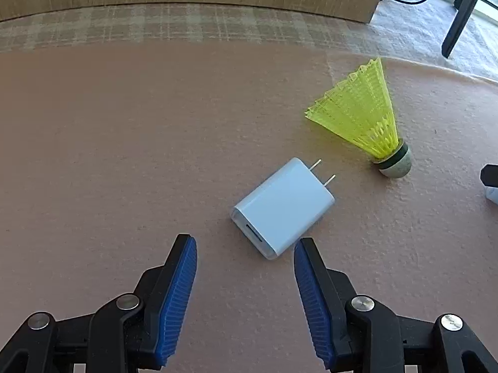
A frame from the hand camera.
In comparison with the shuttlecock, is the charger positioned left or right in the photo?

left

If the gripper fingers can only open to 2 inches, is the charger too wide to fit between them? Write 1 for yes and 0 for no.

0

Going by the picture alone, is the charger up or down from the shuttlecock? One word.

down

